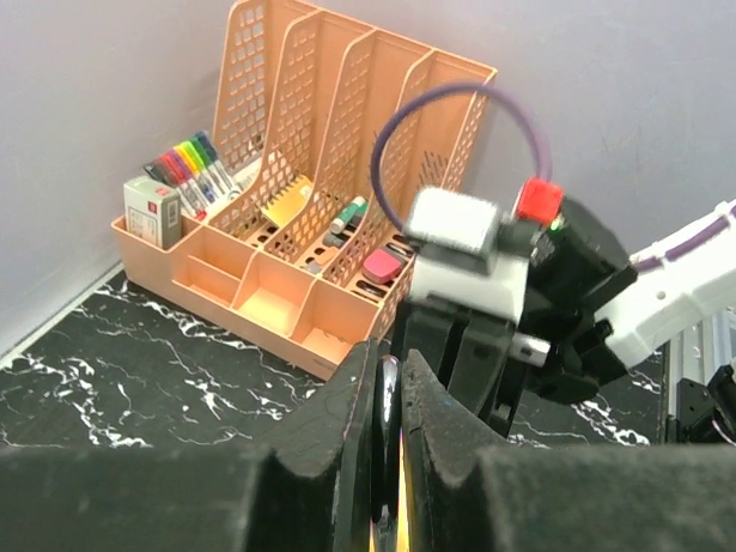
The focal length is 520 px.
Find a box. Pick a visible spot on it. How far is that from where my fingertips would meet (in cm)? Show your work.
Where the fingertips would meet: at (386, 354), depth ≈ 14.9 cm
Box: at (152, 204), depth ≈ 58.4 cm
Forward = object depth − fingertip depth = 58.4 − 14.9 = 43.5 cm
Right of the fingertips ≈ -27.2 cm
Down from the fingertips ≈ -11.8 cm
Distance = √(forward² + right² + down²) = √(43.5² + (-27.2)² + (-11.8)²) = 52.6 cm
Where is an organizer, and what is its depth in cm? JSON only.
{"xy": [321, 72], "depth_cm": 71.3}
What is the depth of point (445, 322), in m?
0.254
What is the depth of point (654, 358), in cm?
71.8
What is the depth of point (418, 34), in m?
0.721
